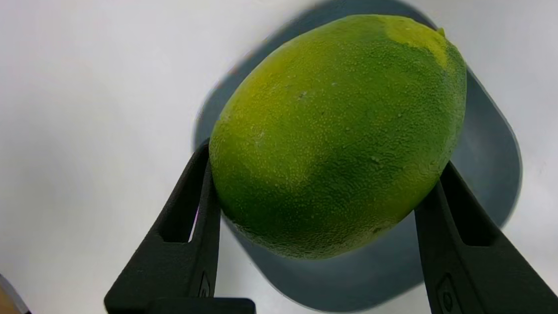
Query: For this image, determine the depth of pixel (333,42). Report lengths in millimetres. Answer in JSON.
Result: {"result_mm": 82}
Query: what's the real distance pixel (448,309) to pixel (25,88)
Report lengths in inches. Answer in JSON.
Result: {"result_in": 10.4}
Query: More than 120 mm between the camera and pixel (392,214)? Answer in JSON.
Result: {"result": false}
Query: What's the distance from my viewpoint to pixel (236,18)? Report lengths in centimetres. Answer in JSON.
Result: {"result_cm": 17.8}
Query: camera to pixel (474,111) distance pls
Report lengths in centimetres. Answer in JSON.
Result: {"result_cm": 14.8}
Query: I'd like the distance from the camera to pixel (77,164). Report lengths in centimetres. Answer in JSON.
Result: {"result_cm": 21.0}
